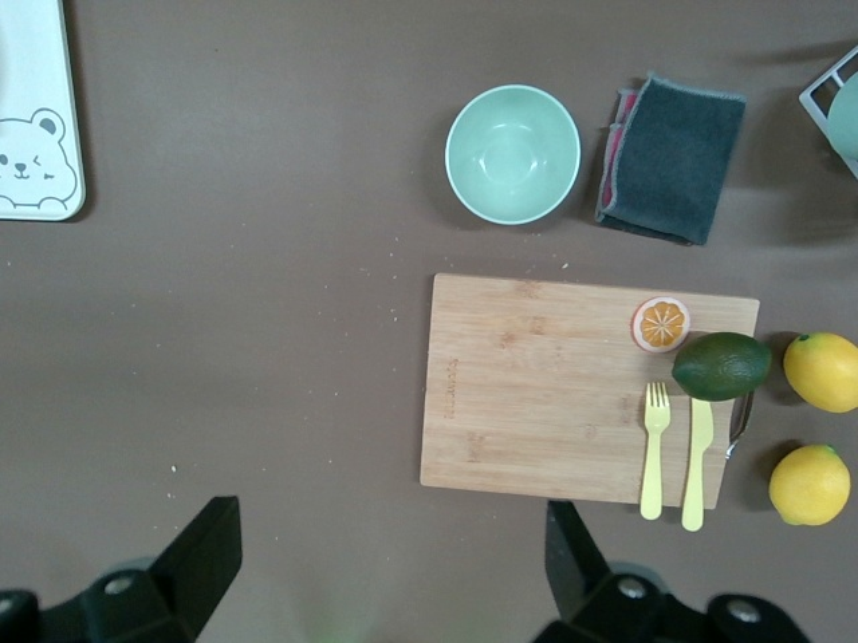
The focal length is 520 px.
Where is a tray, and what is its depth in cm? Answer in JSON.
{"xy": [40, 141], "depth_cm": 52.8}
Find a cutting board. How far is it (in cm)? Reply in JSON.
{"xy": [538, 374], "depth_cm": 54.4}
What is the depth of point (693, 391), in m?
0.495
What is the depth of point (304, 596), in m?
0.636
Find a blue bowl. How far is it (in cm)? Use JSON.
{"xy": [514, 144], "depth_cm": 49.5}
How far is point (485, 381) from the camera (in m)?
0.549
